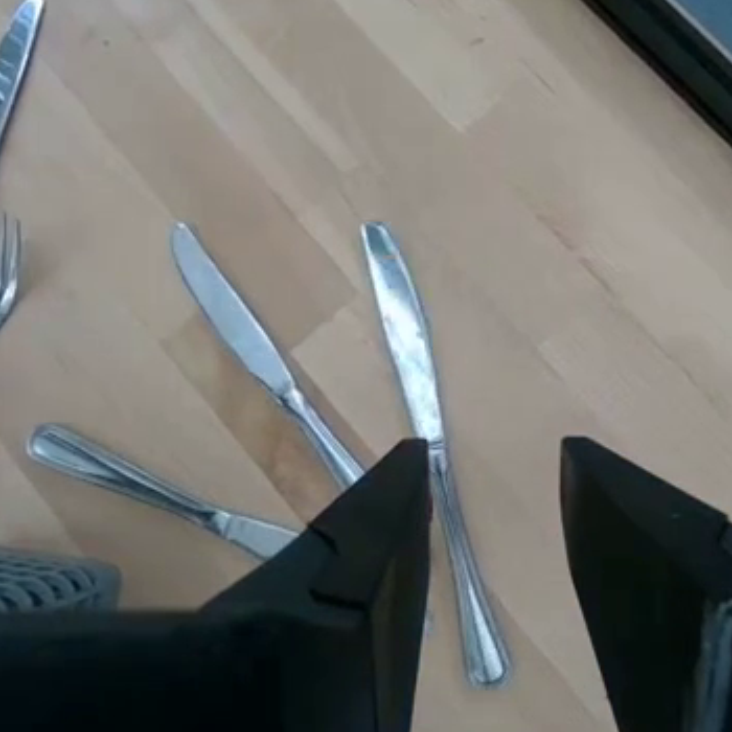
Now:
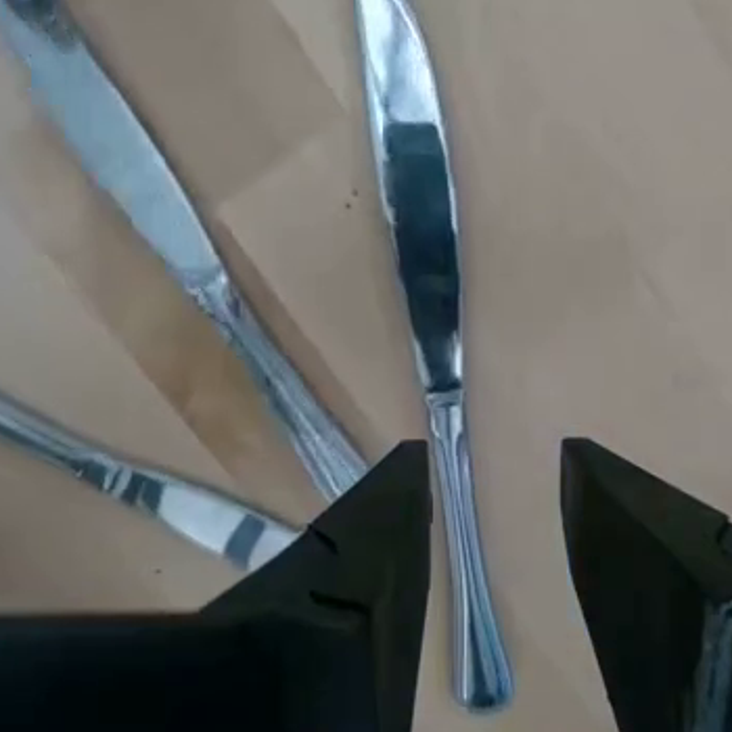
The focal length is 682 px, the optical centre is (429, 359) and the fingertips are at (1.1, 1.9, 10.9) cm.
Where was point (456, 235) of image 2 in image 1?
[429, 348]
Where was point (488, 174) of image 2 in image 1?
[439, 312]
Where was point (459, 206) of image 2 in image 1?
[428, 332]
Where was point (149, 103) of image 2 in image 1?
[253, 298]
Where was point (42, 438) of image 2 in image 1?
[183, 499]
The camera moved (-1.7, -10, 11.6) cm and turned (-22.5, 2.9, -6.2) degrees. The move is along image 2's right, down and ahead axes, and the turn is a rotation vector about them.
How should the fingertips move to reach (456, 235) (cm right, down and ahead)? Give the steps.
Same point in image 1: (429, 348)
Lens distortion: small
Without the rotation = (429, 348) rotated by (22.5, -2.9, 6.2) degrees = (409, 62)
Parallax in y = 62 - 235 = -173 px
Pixels from centre = 62 - 359 = -297 px
Depth = (focal length · move down - pixels from centre · move ahead) / parallax = (682 · (-10) - (-297) · 11.6) / (-173) = (-6820 - (-3445.2)) / (-173) = -3374.8 / (-173) = 19.5 cm
Right of the camera = (x - centre x) · depth / focal length = (456 - 429) · 19.5 / 682 = 0.8 cm
Down from the camera = (y - centre y) · depth / focal length = (235 - 359) · 19.5 / 682 = -3.5 cm
From the fingertips = (right, down, depth) - fingertips = (0.8, -3.5, 19.5) - (1.1, 1.9, 10.9) = (-0.3, -5.4, 8.6) cm
Between the fingers? no
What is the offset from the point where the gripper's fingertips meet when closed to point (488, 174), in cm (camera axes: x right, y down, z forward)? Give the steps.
Same point in image 1: (439, 312)
Lens distortion: small
Without the rotation = (439, 312) rotated by (22.5, -2.9, 6.2) degrees = (425, 20)
Parallax in y = 20 - 174 = -154 px
Pixels from centre = 20 - 359 = -339 px
Depth = (focal length · move down - pixels from centre · move ahead) / parallax = (682 · (-10) - (-339) · 11.6) / (-154) = (-6820 - (-3932.4)) / (-154) = -2887.6 / (-154) = 18.8 cm
Right of the camera = (x - centre x) · depth / focal length = (488 - 429) · 18.8 / 682 = 1.6 cm
Down from the camera = (y - centre y) · depth / focal length = (174 - 359) · 18.8 / 682 = -5.1 cm
From the fingertips = (right, down, depth) - fingertips = (1.6, -5.1, 18.8) - (1.1, 1.9, 10.9) = (0.5, -7.0, 7.9) cm
Between the fingers? no
